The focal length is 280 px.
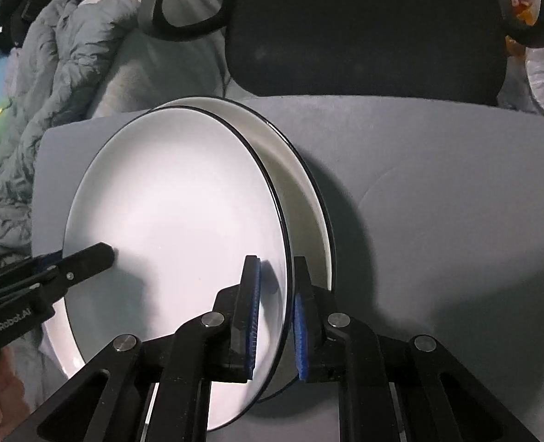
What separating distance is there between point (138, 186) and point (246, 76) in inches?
13.34

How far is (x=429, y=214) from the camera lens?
0.12m

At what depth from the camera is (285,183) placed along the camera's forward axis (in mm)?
126

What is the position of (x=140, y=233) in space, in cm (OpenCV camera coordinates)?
(-8.4, 0.9, 16.9)

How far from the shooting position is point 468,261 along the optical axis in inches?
4.30

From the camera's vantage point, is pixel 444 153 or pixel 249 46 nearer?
pixel 444 153

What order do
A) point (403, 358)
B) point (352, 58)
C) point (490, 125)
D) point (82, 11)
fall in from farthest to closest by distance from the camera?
point (82, 11) → point (352, 58) → point (490, 125) → point (403, 358)

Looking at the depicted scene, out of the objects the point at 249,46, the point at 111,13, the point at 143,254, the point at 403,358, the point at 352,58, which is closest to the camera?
the point at 403,358

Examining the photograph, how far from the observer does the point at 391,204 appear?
12.4 cm

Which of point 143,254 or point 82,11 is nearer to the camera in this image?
point 143,254

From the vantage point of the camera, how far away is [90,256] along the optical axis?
0.504ft

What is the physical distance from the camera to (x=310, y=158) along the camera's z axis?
0.458 feet

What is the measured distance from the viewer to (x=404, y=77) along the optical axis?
0.31 meters

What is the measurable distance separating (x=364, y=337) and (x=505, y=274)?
0.09 m

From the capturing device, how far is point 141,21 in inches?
12.35

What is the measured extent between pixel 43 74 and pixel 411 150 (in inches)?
46.61

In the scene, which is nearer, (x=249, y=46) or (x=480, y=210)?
(x=480, y=210)

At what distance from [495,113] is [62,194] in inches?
15.42

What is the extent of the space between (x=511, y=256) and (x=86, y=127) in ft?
1.18

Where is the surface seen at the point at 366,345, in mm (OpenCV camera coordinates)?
(25, 34, 69)

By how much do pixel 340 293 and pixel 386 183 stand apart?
5.8cm

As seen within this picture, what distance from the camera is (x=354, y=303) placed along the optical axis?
0.13m

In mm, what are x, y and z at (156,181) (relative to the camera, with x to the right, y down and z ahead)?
(-68, -22, 158)
